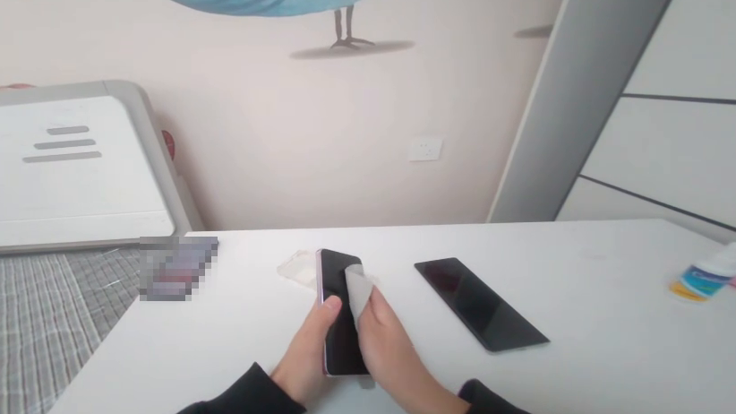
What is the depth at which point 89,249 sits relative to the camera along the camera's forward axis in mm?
723

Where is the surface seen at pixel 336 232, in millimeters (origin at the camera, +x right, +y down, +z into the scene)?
(-66, 68, 584)

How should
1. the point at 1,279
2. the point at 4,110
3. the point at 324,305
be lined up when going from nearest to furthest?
the point at 324,305
the point at 4,110
the point at 1,279

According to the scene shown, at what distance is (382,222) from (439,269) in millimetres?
630

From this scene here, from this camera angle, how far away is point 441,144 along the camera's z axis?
94.9 centimetres

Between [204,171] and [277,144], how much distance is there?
0.270 meters

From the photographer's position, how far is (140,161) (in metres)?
0.584

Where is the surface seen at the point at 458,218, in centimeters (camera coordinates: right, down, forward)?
(30.4, 4.8, 115.7)

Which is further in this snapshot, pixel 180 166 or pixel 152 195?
pixel 180 166

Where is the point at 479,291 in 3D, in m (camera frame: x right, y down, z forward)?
(0.141, 0.149, 0.460)

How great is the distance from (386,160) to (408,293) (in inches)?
24.72

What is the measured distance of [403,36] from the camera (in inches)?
27.73

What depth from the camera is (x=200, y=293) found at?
41.3cm

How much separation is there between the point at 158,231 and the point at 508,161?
1078 millimetres

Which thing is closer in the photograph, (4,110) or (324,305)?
(324,305)

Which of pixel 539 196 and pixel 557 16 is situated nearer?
pixel 557 16

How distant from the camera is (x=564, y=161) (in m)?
0.871

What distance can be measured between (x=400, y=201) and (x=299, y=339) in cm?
86.1

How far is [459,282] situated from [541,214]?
0.633 meters

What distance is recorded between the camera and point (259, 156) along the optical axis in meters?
0.839

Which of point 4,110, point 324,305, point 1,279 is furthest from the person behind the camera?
point 1,279

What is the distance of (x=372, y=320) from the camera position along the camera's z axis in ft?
0.976

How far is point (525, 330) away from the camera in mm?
411
